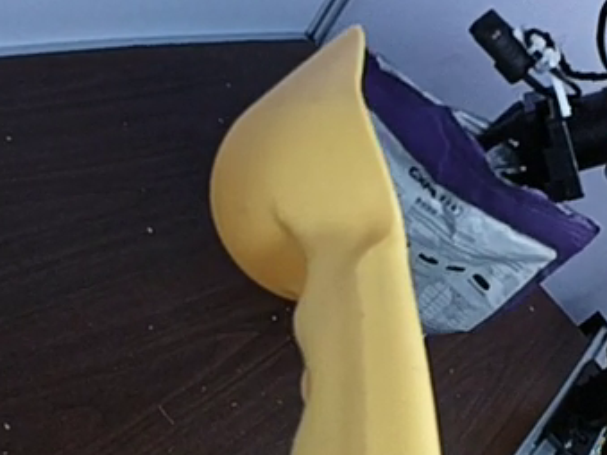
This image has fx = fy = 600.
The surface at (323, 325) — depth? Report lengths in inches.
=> 4.0 inches
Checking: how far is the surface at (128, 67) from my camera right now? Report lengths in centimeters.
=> 74.5 centimeters
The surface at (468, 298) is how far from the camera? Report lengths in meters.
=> 0.509 meters
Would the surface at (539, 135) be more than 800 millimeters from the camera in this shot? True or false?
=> false
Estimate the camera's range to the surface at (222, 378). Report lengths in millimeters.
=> 523 millimeters
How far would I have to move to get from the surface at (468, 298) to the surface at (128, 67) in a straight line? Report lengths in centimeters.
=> 51.6 centimeters
